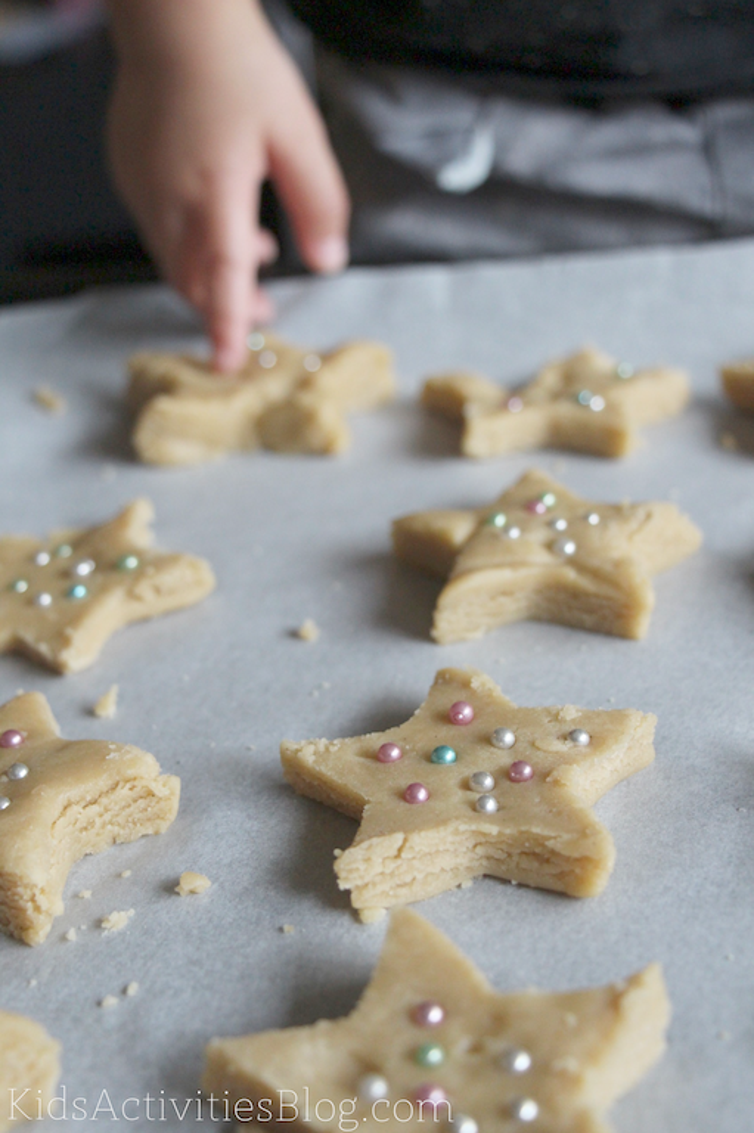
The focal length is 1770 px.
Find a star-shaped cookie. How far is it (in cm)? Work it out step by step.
Pixel: (472, 792)
Endpoints: (295, 790), (652, 757)
Span in pixels = sqrt((652 - 295)**2 + (790 - 757)**2) = 359 px
Physical span ~ 6.6 cm
Depth = focal length * physical span / span in pixels = 1770 * 6.6 / 359 = 32.5 cm
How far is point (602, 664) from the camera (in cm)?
36.2
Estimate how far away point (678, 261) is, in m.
0.475
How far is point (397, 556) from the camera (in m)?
0.398
